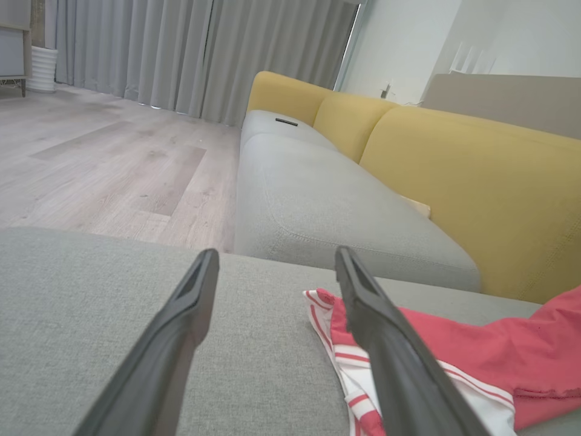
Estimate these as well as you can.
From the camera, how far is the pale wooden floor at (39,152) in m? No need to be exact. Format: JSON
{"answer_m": 1.4}
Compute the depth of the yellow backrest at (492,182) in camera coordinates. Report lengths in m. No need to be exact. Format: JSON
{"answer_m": 0.8}
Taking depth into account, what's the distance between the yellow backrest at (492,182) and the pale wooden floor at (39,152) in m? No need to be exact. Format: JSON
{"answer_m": 1.9}
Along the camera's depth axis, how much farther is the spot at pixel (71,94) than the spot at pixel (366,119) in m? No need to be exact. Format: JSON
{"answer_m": 1.0}
